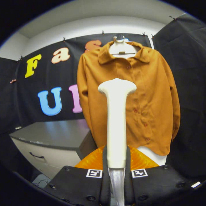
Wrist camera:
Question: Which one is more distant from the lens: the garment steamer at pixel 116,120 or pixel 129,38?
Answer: Farther: pixel 129,38

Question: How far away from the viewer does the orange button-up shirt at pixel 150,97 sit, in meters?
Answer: Approximately 0.351 meters.

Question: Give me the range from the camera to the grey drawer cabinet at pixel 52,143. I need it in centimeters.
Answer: About 27.0 centimeters from the camera.

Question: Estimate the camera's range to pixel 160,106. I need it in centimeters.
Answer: 34.4 centimeters.

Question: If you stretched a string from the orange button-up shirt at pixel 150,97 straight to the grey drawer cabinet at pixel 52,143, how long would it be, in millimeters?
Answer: Roughly 430 millimeters in a straight line.

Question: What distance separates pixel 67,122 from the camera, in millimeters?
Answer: 524 millimeters or so.

